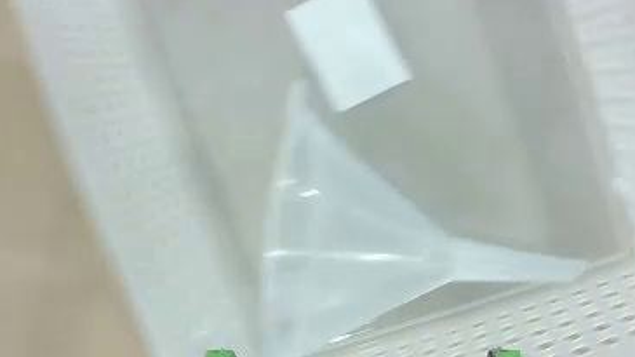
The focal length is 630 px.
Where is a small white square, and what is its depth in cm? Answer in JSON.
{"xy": [347, 42], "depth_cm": 27.3}
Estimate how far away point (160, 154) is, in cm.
27.5
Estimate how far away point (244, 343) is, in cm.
29.4
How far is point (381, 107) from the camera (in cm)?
27.8
